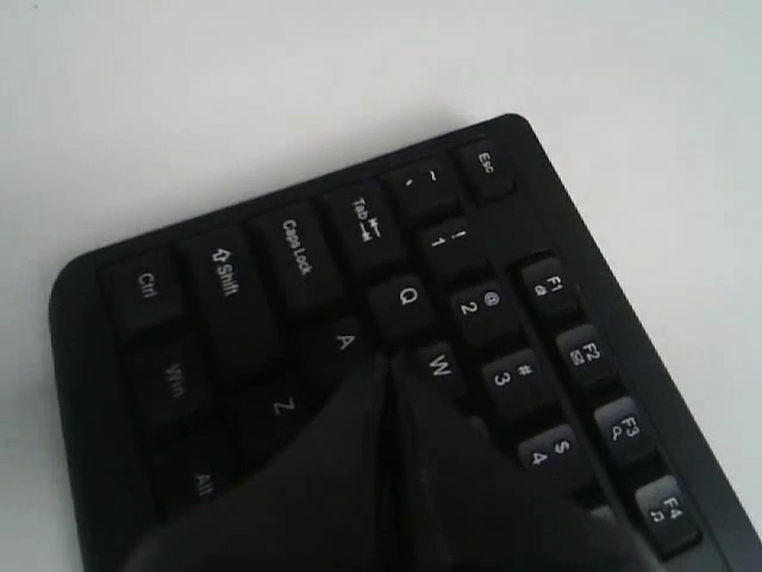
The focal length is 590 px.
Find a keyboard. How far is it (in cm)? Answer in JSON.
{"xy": [207, 330], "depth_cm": 14.3}
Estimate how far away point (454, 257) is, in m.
0.153
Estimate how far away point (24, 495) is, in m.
0.142
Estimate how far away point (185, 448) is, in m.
0.134
